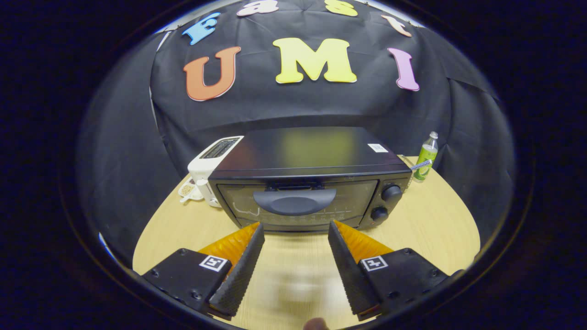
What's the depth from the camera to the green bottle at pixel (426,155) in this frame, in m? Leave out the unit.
0.342
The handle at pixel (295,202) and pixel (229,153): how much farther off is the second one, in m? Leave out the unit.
0.076
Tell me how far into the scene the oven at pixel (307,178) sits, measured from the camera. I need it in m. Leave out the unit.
0.187
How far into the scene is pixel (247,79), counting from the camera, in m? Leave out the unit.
0.490
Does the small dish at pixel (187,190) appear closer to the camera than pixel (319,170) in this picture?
no
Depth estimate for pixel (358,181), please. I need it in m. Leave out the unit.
0.191
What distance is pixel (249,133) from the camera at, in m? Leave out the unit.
0.353
